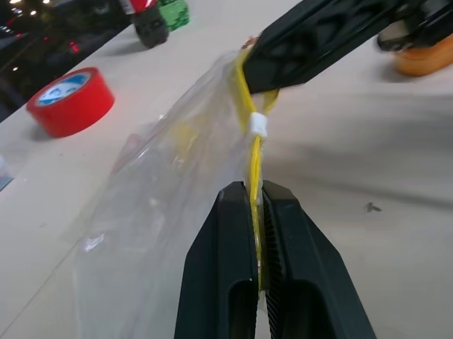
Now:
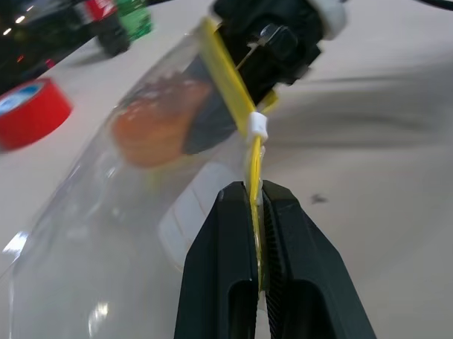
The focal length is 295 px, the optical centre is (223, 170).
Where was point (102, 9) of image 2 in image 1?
[145, 0]
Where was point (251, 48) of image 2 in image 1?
moved
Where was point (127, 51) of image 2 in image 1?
[165, 43]
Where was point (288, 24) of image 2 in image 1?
moved
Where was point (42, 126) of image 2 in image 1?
[87, 115]
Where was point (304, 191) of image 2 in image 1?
[361, 201]
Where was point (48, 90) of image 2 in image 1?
[95, 81]
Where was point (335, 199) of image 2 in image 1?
[393, 211]
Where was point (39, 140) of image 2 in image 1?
[84, 129]
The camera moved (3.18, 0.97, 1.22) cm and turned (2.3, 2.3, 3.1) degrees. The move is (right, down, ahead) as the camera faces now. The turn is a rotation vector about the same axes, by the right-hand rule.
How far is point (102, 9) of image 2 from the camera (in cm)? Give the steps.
Same point in image 1: (145, 0)
Lens distortion: too large to triangulate
Depth by eye ~ 46.2 cm
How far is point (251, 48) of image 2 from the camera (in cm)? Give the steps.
Same point in image 1: it moved, so can't triangulate
Depth by eye ~ 14.6 cm
